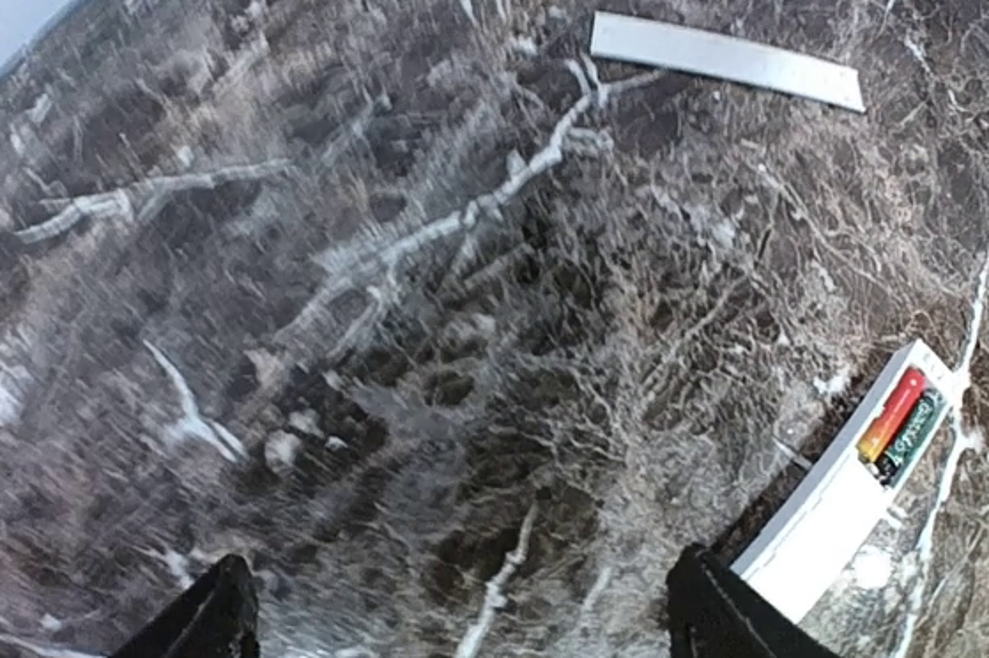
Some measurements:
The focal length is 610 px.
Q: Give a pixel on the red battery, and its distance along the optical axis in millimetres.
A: (894, 411), 181 millimetres
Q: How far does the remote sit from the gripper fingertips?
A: 150 millimetres
